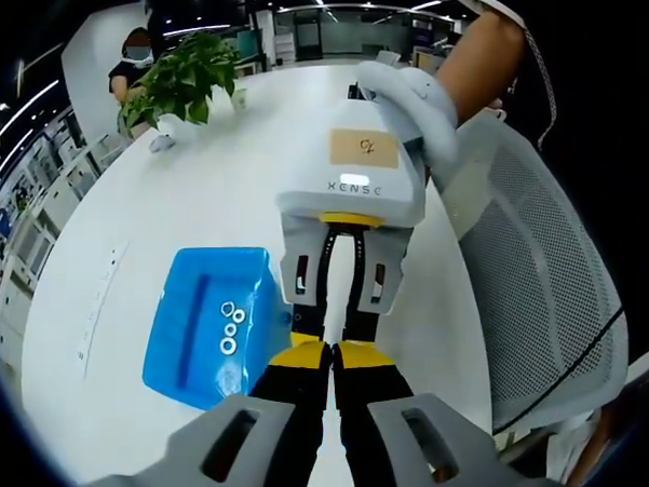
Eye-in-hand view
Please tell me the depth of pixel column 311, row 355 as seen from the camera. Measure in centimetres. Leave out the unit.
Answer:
9.6
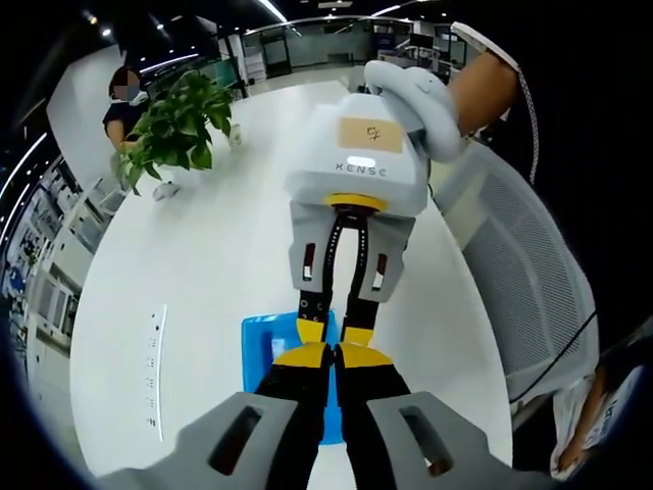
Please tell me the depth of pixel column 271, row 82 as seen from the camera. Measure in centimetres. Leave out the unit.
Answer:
432.7
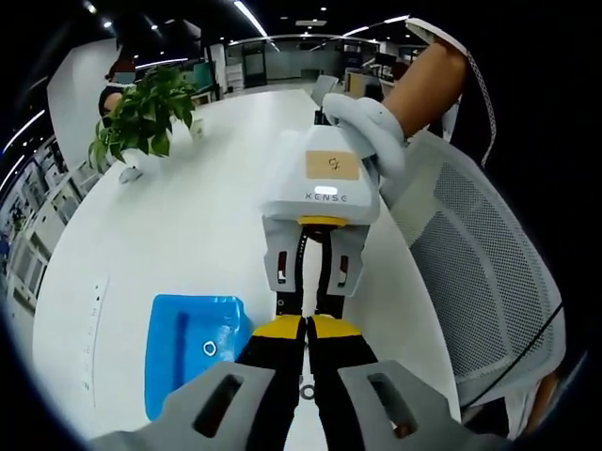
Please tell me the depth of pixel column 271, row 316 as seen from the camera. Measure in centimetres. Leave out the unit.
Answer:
22.6
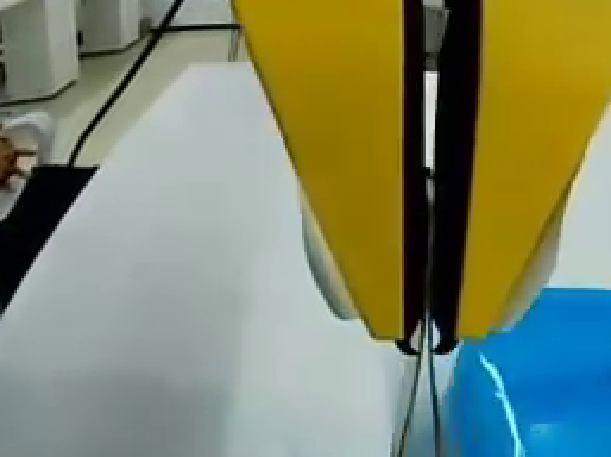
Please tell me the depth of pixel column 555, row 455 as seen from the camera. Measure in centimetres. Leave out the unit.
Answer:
17.7
